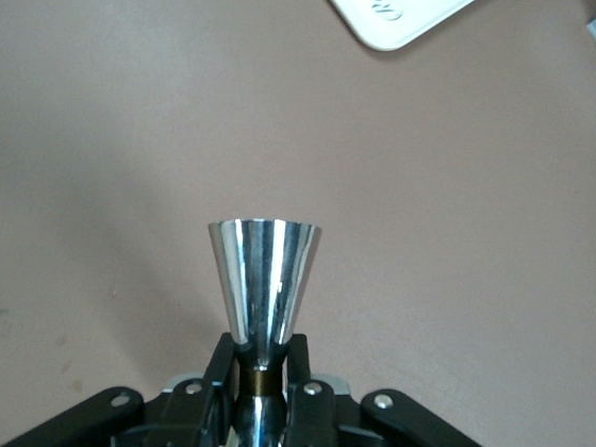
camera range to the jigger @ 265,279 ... 13 cm
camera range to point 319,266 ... 39 cm
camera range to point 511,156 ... 42 cm
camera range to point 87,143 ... 38 cm
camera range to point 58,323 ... 36 cm
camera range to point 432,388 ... 39 cm
